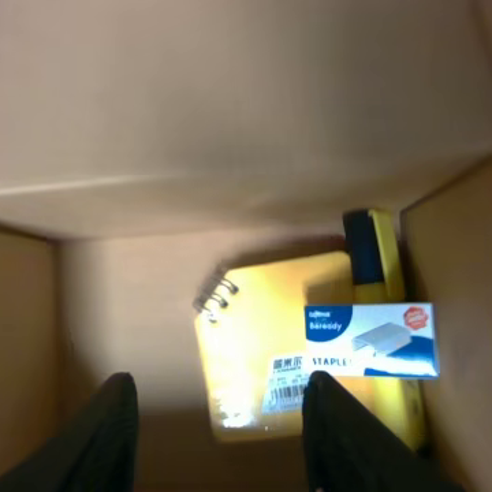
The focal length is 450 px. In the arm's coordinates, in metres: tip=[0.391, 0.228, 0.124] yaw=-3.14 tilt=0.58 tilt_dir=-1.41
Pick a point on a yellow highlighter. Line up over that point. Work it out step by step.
Yellow highlighter: at (372, 239)
Spot straight below the gripper: (243, 353)
Error right in the image ≈ 0.058 m
Error up in the image ≈ 0.052 m
Image right, in the arm's axes = (cos(yaw), sin(yaw)) = (cos(-3.14), sin(-3.14)) = (-1.000, -0.002)
Image up, in the arm's axes = (-sin(yaw), cos(yaw)) = (0.002, -1.000)
Move = error right × image right + error up × image up = 0.058 × (-1.000, -0.002) + 0.052 × (0.002, -1.000) = (-0.058, -0.052) m
Target = tip + move = (0.391, 0.228) + (-0.058, -0.052) = (0.333, 0.176) m
Length of the move = √((-0.058)² + (-0.052)²) = 0.078 m
Lined up already (within 0.02 m)? 0.078 ≥ 0.02, so no
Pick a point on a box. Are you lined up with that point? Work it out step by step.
Box: at (171, 130)
Spot straight below the gripper: (243, 353)
Error right in the image ≈ -0.019 m
Error up in the image ≈ 0.077 m
Image right, in the arm's axes = (cos(yaw), sin(yaw)) = (cos(-3.14), sin(-3.14)) = (-1.000, -0.002)
Image up, in the arm's axes = (-sin(yaw), cos(yaw)) = (0.002, -1.000)
Move = error right × image right + error up × image up = -0.019 × (-1.000, -0.002) + 0.077 × (0.002, -1.000) = (0.019, -0.077) m
Target = tip + move = (0.391, 0.228) + (0.019, -0.077) = (0.410, 0.151) m
Length of the move = √(0.019² + (-0.077)²) = 0.079 m
Lined up (within 0.02 m)? 0.079 ≥ 0.02, so no
